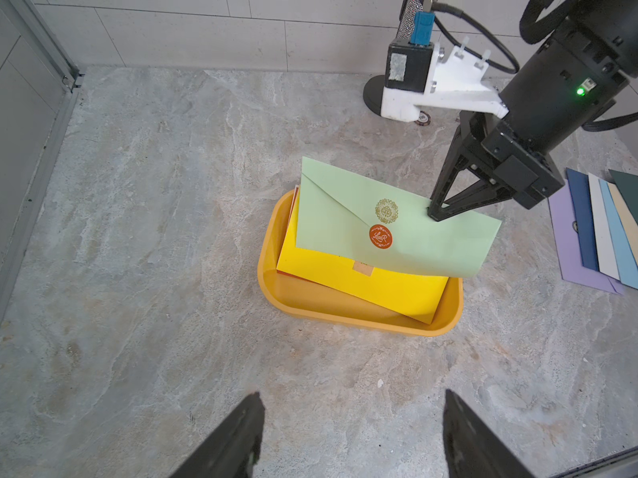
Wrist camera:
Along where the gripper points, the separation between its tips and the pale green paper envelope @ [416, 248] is 20.6 cm.
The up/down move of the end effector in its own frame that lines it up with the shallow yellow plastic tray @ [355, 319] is 12.4 cm down.
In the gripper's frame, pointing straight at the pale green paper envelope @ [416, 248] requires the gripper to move down.
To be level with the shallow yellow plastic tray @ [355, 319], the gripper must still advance 18.3 cm.
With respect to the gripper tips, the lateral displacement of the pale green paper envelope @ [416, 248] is 6.9 cm to the right.
